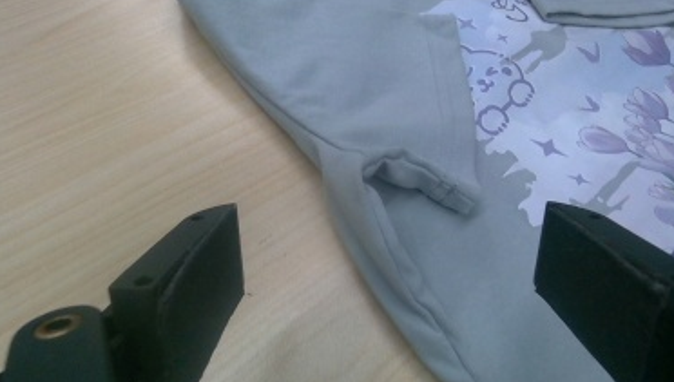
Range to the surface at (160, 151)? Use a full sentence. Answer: The range from the camera to the surface at (160, 151) is 0.19 m.
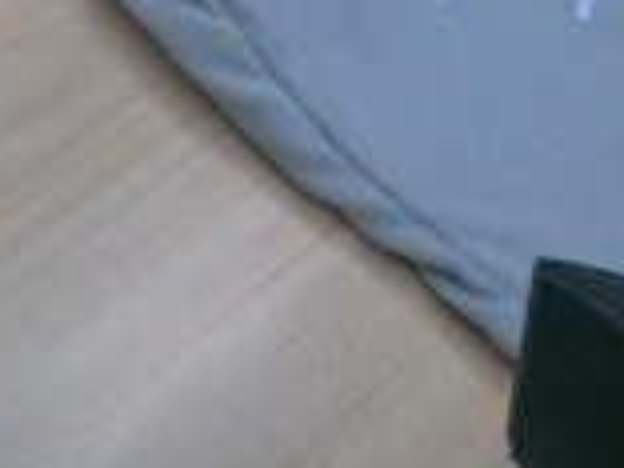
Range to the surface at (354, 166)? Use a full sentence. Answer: The range from the camera to the surface at (354, 166) is 0.16 m.
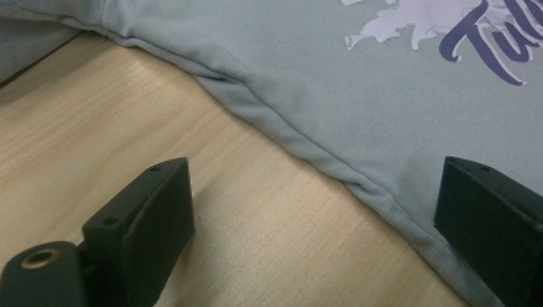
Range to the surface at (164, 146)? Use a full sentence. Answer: The range from the camera to the surface at (164, 146) is 0.12 m.
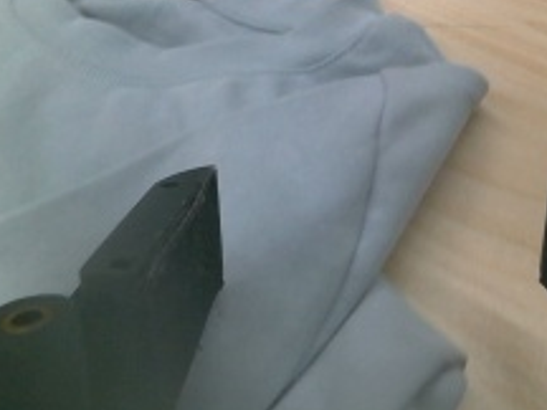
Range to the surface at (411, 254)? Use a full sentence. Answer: The range from the camera to the surface at (411, 254) is 0.15 m.
